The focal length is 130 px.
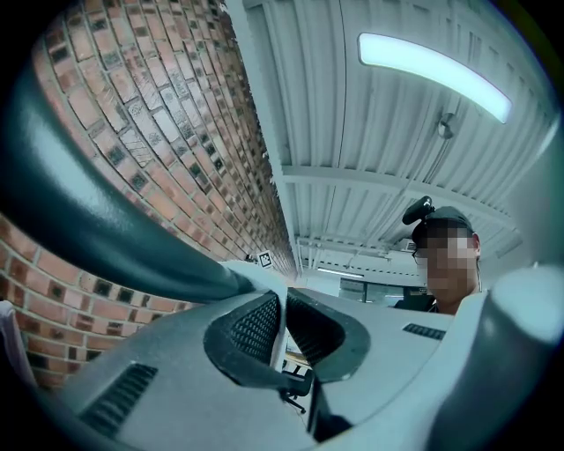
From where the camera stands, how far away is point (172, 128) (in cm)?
30.2

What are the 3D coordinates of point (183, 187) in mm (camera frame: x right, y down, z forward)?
(-346, -135, 406)

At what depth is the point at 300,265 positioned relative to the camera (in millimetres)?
3537

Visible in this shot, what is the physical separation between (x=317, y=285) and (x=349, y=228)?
2361 mm

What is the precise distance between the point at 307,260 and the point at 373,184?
3.123 meters

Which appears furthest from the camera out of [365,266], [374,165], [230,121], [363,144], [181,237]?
[365,266]

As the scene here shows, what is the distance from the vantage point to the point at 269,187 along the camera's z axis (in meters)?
1.112

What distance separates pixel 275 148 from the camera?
1105 mm

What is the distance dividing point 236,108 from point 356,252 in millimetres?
2825

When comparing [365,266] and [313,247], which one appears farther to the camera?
[365,266]

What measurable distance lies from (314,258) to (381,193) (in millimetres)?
2286

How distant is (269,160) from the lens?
102.1 centimetres

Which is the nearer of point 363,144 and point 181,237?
point 181,237

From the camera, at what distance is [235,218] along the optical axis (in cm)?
74.0

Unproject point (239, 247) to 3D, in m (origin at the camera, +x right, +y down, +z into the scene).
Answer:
(-0.260, 0.141, 0.812)

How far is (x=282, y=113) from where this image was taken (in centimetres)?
104.2

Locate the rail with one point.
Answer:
[88, 203]

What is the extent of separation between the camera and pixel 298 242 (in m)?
2.610

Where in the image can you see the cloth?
(13, 346)
